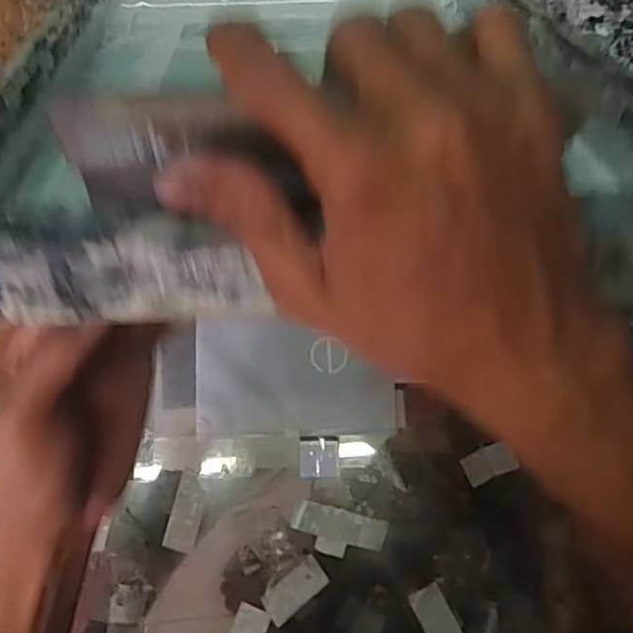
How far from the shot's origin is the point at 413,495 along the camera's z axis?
1.745 feet

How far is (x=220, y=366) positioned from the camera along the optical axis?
1.719 feet

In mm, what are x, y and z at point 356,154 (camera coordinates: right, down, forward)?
(11, -43, 162)

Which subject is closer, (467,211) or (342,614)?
(467,211)

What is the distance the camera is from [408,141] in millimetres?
162

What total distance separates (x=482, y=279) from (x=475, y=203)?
22mm

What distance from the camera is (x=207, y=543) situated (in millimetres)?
515

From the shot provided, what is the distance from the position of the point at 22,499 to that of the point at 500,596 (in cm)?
41.5

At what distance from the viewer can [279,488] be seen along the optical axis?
525mm

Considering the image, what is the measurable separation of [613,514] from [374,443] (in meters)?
0.324

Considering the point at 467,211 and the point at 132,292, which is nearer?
the point at 467,211

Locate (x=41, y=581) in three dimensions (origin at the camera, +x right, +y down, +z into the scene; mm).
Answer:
(-124, 119, 279)

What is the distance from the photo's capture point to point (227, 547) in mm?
515

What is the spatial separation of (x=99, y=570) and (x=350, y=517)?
0.208 meters

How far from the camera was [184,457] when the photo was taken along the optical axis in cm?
52.0

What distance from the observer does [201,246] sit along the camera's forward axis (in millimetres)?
211

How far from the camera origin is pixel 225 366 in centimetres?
52.4

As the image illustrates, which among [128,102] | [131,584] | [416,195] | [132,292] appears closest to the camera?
[416,195]

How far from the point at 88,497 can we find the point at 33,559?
0.033 m

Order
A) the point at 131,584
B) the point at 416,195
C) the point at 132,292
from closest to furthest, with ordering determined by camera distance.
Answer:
the point at 416,195, the point at 132,292, the point at 131,584

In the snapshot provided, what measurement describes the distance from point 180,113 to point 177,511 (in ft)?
1.308

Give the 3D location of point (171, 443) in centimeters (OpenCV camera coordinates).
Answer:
(-12.2, 10.6, 51.9)

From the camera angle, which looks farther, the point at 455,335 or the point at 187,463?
the point at 187,463
